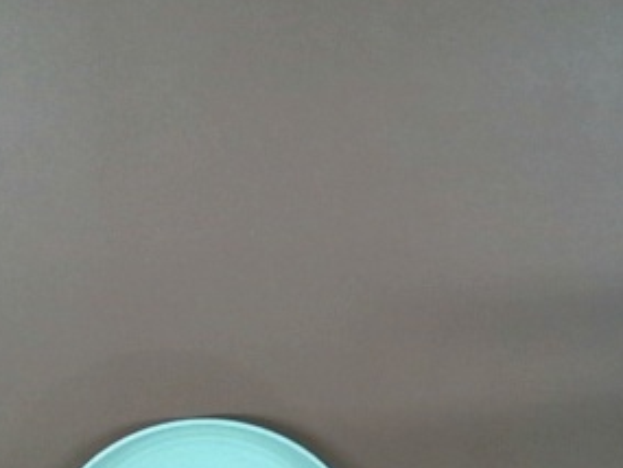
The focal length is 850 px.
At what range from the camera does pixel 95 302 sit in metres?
0.480

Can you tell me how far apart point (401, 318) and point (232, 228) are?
11.1cm

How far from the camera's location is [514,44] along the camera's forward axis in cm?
48.8

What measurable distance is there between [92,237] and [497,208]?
231 millimetres

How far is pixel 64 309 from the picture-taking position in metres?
0.479

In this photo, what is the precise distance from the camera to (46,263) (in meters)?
0.477

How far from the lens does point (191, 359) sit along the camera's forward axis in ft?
1.598

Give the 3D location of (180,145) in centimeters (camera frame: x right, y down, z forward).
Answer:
(-7.4, -4.9, 47.8)

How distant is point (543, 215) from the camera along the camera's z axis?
1.630 feet

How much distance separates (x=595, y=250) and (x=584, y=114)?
3.06 inches

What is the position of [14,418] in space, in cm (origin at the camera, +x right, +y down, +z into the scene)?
(-17.5, 10.9, 48.2)

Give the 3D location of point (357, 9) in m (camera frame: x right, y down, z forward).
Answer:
(0.024, -0.122, 0.480)

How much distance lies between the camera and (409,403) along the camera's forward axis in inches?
19.64

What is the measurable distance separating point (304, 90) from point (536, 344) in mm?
200

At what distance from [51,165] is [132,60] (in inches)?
2.90

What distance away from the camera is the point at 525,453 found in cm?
50.6

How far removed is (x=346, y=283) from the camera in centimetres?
49.1
